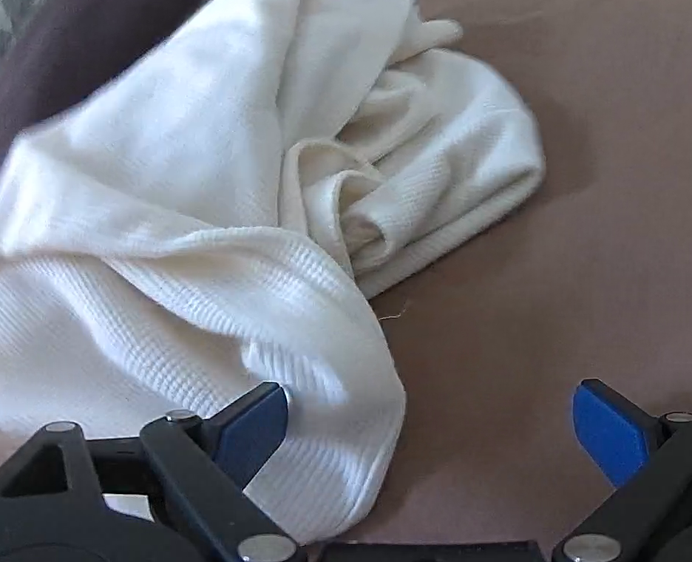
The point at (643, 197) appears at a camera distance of 20.9 centimeters.
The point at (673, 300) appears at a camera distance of 17.6 centimeters.
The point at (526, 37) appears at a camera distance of 31.8 centimeters.
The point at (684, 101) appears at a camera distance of 23.3 centimeters.
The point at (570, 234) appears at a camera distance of 21.2 centimeters.
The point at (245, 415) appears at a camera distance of 11.8 centimeters.
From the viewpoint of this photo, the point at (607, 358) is 17.4 centimeters away.
